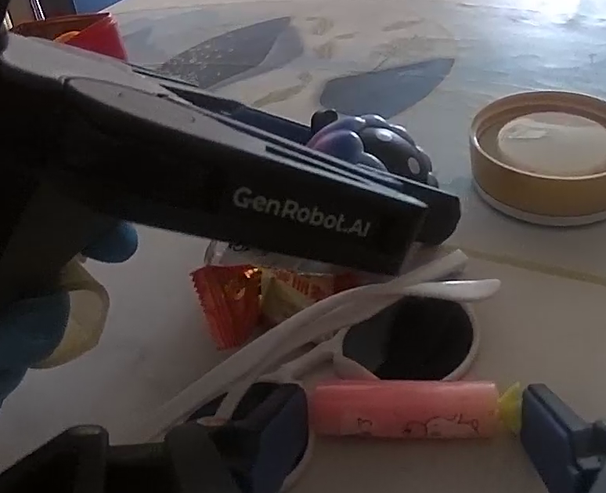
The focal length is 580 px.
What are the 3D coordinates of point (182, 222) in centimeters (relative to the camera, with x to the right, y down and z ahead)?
(-2.5, -0.5, 11.9)

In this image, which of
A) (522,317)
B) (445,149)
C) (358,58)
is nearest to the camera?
(522,317)

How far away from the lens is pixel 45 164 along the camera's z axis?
0.373ft

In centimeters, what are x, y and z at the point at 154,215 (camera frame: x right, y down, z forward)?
(-3.1, -0.6, 11.8)

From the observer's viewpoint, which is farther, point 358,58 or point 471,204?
point 358,58

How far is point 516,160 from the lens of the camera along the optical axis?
0.224 metres

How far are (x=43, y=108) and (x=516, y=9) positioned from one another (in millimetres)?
405

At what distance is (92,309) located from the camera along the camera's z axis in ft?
0.575

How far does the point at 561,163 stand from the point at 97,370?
198 mm

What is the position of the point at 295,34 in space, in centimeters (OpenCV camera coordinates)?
(-1.0, -16.8, 44.5)

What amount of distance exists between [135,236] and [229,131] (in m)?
0.069

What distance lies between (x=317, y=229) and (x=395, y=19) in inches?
13.96

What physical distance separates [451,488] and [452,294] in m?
0.062

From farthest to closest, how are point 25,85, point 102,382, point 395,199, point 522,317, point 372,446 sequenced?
point 102,382 > point 522,317 > point 372,446 > point 395,199 > point 25,85

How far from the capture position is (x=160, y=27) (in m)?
0.557

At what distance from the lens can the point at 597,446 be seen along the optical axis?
88 mm

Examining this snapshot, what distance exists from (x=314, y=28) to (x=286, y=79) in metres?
0.097

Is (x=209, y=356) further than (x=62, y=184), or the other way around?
(x=209, y=356)

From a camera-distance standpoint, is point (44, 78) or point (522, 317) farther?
point (522, 317)

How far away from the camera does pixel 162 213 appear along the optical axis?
11.8cm

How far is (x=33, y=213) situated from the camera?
0.130m

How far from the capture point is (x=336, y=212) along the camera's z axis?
0.431 ft

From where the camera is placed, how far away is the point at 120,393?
19.9 cm
